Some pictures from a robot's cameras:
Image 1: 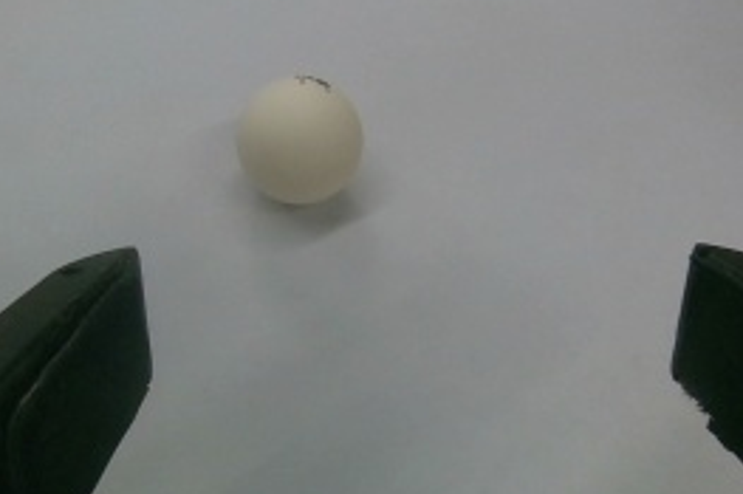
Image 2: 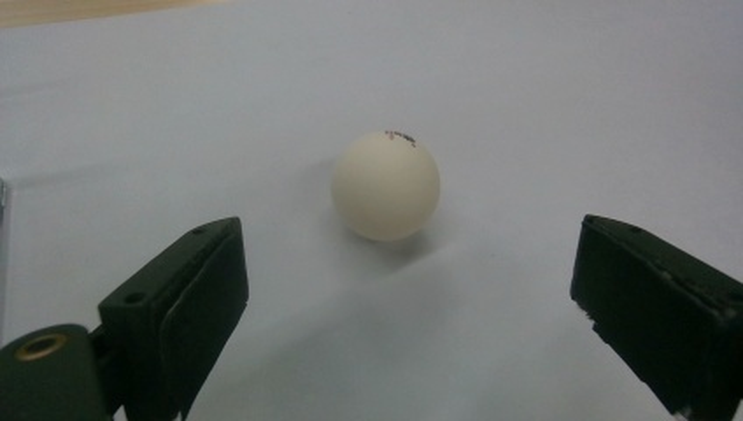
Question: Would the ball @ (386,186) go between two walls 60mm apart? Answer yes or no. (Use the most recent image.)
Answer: Yes.

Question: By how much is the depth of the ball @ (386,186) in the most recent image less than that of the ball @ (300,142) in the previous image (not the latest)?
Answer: 54mm.

